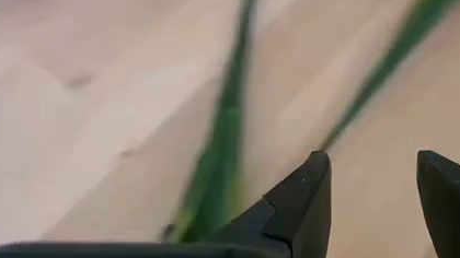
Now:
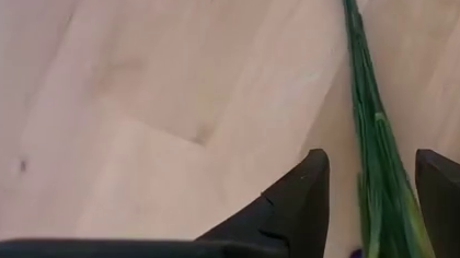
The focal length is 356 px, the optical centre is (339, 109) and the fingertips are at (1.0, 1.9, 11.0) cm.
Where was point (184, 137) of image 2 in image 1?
[59, 78]
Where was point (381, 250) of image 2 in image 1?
[192, 226]
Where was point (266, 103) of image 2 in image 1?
[148, 75]
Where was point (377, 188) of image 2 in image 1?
[206, 174]
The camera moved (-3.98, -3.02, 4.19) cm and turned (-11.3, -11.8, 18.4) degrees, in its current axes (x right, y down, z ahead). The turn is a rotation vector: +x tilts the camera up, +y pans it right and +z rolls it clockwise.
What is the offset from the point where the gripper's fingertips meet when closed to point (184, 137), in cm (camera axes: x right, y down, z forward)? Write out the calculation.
In image 1: (59, 78)
Lens distortion: small
With the camera's turn undone = (59, 78) rotated by (11.3, 11.8, -18.4) degrees = (153, 85)
Shift in y = 85 - 137 = -52 px
Pixels from centre = 85 - 109 = -24 px
Depth = (focal length * move down - pixels from centre * move ahead) / shift = (356 * (-3.02) - (-24) * 4.19) / (-52) = (-1075.12 - (-100.56)) / (-52) = -974.56 / (-52) = 18.7 cm
Right of the camera = (x - centre x) * depth / focal length = (184 - 339) * 18.7 / 356 = -8.1 cm
Down from the camera = (y - centre y) * depth / focal length = (137 - 109) * 18.7 / 356 = 1.5 cm
Offset = (right, down, depth) - fingertips = (-8.1, 1.5, 18.7) - (1.0, 1.9, 11.0) = (-9.1, -0.4, 7.7) cm
Between the fingers? no
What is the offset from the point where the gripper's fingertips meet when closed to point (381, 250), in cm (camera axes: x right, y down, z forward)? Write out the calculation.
In image 1: (192, 226)
Lens distortion: small
With the camera's turn undone = (192, 226) rotated by (11.3, 11.8, -18.4) degrees = (305, 174)
Shift in x = 305 - 381 = -76 px
Pixels from centre = 305 - 339 = -34 px
Depth = (focal length * move right - pixels from centre * move ahead) / shift = (356 * (-3.98) - (-34) * 4.19) / (-76) = (-1416.88 - (-142.46)) / (-76) = -1274.42 / (-76) = 16.8 cm
Right of the camera = (x - centre x) * depth / focal length = (381 - 339) * 16.8 / 356 = 2.0 cm
Down from the camera = (y - centre y) * depth / focal length = (250 - 109) * 16.8 / 356 = 6.7 cm
Offset = (right, down, depth) - fingertips = (2.0, 6.7, 16.8) - (1.0, 1.9, 11.0) = (1.0, 4.8, 5.8) cm
Between the fingers? no
